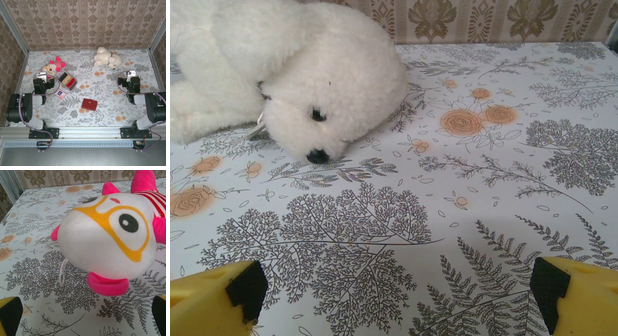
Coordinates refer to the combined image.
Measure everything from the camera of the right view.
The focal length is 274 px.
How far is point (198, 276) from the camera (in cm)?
7.7
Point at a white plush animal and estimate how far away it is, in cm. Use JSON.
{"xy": [289, 77], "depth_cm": 18.0}
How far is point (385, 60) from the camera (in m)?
0.20
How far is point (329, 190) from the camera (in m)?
0.22
